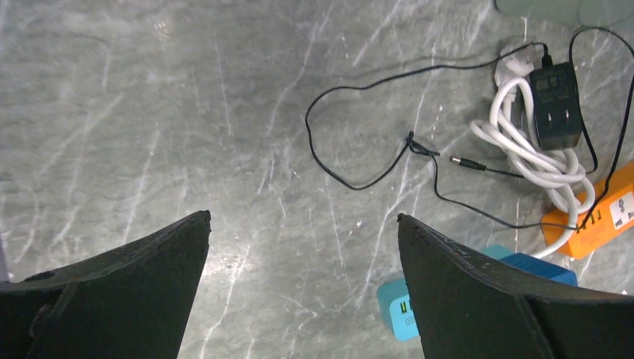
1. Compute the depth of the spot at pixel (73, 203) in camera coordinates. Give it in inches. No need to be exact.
Estimated at 11 inches.
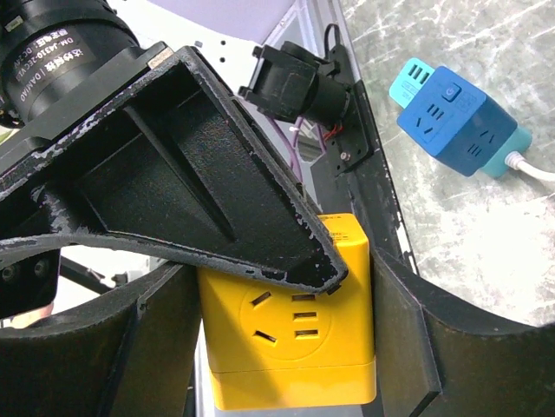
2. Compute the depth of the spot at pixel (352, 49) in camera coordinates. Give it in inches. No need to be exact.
Estimated at 21 inches.
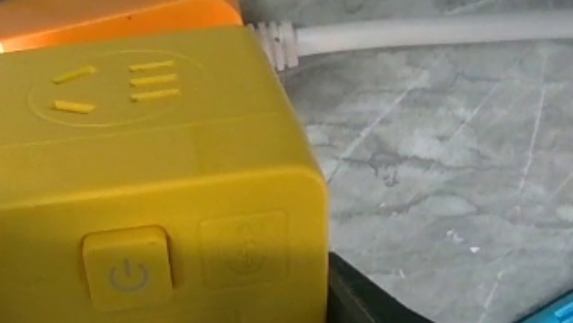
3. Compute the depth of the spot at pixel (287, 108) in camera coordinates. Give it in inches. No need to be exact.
Estimated at 5 inches.
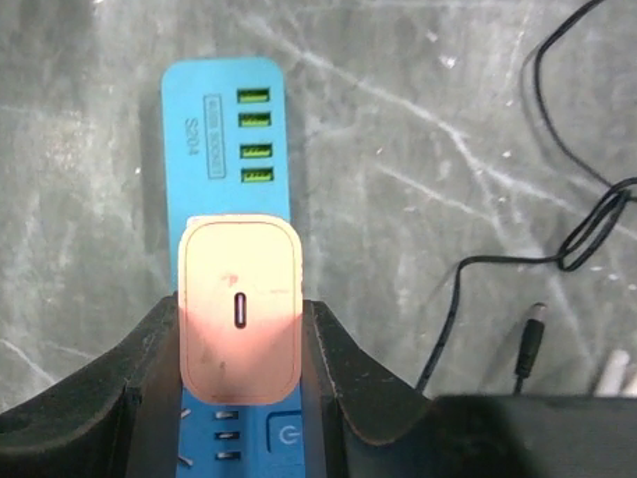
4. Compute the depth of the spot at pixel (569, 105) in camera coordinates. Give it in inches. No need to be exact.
Estimated at 11 inches.
